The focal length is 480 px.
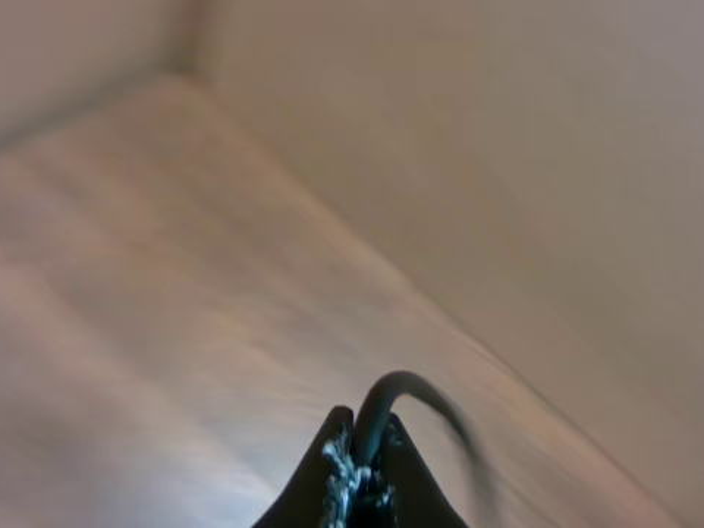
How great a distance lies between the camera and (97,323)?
1.833ft

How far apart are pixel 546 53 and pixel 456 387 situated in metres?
0.474

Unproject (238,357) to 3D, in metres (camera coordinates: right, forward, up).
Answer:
(-0.142, 0.606, -0.117)

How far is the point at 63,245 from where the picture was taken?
58.2cm

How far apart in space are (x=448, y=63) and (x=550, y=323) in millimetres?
388

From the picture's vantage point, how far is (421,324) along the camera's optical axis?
746mm

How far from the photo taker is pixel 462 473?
660 millimetres

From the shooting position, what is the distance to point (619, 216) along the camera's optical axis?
529 mm

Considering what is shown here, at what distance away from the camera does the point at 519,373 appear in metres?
0.776

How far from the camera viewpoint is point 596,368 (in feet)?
2.244

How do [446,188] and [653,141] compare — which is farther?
[446,188]

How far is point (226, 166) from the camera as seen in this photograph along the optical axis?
730mm

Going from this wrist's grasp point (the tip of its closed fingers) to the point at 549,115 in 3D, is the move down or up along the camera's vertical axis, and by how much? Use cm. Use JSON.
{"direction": "up", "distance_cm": 19.5}

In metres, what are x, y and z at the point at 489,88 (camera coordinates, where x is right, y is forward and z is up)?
(0.153, 0.524, 0.195)

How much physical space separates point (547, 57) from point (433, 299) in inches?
16.20

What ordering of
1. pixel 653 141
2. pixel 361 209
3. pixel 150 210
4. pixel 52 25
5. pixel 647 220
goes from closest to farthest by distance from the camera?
pixel 653 141
pixel 647 220
pixel 52 25
pixel 150 210
pixel 361 209

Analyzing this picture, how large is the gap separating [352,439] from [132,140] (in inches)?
27.98

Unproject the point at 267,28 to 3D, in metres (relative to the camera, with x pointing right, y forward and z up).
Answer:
(-0.112, 0.639, 0.314)

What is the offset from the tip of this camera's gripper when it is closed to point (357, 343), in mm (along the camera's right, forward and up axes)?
(5, 589, -81)

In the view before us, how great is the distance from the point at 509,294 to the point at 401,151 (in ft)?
0.849

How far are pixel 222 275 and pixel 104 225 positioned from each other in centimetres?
15.7

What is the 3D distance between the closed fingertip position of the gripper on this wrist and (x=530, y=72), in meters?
0.495

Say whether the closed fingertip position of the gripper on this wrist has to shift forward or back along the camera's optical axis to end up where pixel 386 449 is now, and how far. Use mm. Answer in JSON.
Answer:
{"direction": "back", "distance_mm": 20}

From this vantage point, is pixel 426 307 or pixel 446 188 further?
pixel 426 307

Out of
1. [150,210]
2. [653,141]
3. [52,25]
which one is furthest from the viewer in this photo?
[150,210]

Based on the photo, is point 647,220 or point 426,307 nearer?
point 647,220

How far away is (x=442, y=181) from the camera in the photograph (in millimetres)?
632
